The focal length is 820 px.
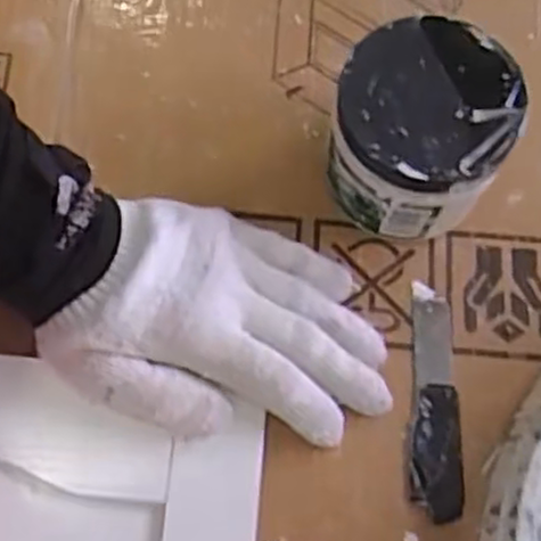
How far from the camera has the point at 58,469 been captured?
1.201 ft

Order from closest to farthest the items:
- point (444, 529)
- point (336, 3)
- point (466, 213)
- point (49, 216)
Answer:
point (49, 216)
point (444, 529)
point (466, 213)
point (336, 3)

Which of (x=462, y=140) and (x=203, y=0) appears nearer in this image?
(x=462, y=140)

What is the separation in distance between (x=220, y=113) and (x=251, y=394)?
0.157 meters

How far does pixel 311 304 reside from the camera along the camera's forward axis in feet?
1.254

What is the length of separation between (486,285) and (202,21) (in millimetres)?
211

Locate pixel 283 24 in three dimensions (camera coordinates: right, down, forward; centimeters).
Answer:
(0.7, -13.6, 45.0)

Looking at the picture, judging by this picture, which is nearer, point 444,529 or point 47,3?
point 444,529

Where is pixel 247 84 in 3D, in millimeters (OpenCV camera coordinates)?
(-12, -100, 440)

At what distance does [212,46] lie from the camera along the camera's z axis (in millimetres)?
447

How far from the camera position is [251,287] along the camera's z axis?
1.230 ft

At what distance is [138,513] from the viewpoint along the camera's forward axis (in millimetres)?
361

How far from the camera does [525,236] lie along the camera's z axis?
414mm

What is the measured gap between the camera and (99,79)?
438mm

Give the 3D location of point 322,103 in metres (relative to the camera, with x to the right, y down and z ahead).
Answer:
(0.028, -0.089, 0.434)

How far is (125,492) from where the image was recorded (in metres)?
0.363

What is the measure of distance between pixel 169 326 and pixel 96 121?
0.141 m

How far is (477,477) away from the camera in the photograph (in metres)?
0.377

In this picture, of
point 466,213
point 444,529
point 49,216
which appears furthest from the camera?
point 466,213

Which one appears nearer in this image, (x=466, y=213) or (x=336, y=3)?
(x=466, y=213)

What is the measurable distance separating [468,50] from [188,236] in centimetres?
14.9

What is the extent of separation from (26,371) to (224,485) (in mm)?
104

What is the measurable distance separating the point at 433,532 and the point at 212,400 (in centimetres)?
11.8
